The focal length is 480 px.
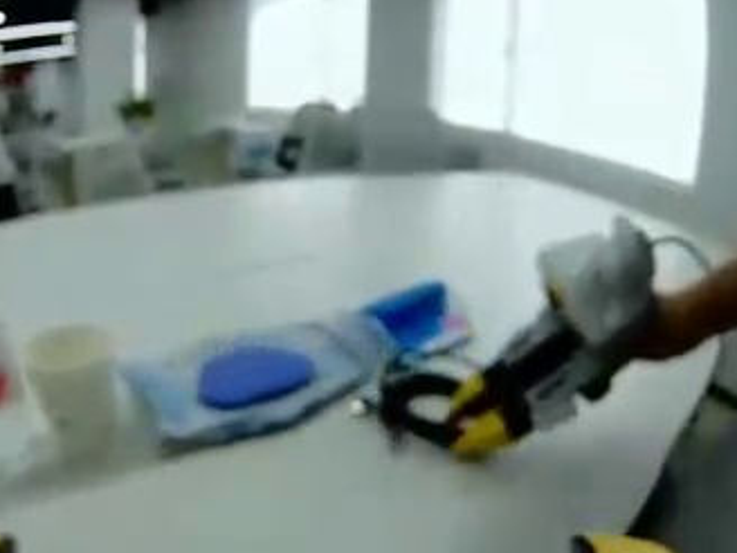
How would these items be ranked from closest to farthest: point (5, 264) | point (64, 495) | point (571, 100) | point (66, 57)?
point (64, 495)
point (5, 264)
point (571, 100)
point (66, 57)

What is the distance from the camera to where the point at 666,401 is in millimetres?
444

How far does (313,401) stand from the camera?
0.377 m

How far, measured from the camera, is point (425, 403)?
404mm

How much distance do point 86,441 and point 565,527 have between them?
0.344 meters

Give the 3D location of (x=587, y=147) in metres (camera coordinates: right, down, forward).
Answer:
(1.211, -0.729, 2.366)

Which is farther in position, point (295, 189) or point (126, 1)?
point (126, 1)

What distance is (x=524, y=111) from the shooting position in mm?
2610

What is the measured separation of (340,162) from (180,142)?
1199mm

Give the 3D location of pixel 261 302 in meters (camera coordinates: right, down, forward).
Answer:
(-0.129, 0.030, 0.569)

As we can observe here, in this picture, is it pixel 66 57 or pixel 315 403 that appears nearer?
pixel 315 403

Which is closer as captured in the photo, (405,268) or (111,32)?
(405,268)

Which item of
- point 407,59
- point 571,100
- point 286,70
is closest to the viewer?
point 571,100

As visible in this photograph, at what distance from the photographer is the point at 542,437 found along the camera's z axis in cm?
37.4

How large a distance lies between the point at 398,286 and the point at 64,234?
644mm

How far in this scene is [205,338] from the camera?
46.9 cm

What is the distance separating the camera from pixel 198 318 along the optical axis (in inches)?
20.11

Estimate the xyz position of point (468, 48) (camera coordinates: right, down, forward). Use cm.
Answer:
(68.0, -146.3, 278.0)

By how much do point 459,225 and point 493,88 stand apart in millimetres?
2061

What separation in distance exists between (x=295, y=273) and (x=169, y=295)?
18.4 centimetres

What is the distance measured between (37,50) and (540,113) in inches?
216.23

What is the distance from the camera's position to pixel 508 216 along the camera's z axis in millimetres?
1217

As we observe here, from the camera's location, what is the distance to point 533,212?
1362 millimetres
